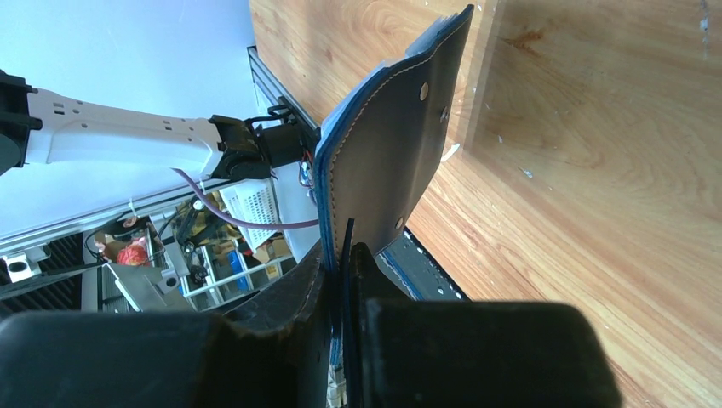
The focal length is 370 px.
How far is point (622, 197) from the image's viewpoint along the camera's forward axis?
0.163 metres

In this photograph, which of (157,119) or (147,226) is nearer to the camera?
(157,119)

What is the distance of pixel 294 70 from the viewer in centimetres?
53.5

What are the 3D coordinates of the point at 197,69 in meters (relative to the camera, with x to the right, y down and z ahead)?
(-0.323, -0.268, 0.732)

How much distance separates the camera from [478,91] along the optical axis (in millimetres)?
222

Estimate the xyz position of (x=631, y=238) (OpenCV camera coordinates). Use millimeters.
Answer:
(126, 17, 166)

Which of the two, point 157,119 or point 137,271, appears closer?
point 157,119

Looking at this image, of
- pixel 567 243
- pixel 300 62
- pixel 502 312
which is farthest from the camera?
pixel 300 62

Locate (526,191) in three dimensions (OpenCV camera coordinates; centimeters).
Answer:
(9.9, -0.6, 21.3)

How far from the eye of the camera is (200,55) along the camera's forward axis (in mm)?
718

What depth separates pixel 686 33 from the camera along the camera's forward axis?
126 millimetres

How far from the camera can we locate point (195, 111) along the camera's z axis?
78.3 cm

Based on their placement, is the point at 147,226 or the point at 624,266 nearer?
the point at 624,266

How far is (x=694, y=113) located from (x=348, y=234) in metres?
0.132

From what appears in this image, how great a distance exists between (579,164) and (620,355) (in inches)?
4.12

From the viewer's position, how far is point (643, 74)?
14.1 cm

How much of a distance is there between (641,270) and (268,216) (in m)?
0.999

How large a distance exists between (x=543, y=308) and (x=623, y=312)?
192 mm

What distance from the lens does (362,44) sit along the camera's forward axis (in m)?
0.331

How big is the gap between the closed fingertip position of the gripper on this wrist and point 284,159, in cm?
42.8

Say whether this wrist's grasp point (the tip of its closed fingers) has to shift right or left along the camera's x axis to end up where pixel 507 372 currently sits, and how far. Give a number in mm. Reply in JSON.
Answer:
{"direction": "right", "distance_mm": 18}

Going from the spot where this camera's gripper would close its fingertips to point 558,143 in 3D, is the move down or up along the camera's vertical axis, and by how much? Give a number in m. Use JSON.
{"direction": "up", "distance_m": 0.048}

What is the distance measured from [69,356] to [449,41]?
6.51 inches

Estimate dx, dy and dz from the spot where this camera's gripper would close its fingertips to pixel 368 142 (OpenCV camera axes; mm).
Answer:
(10, -38, -27)

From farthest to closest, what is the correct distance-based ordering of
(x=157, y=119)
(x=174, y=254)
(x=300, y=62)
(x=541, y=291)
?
(x=174, y=254), (x=300, y=62), (x=157, y=119), (x=541, y=291)

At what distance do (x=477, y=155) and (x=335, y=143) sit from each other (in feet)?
0.527

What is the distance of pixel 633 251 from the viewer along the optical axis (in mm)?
166
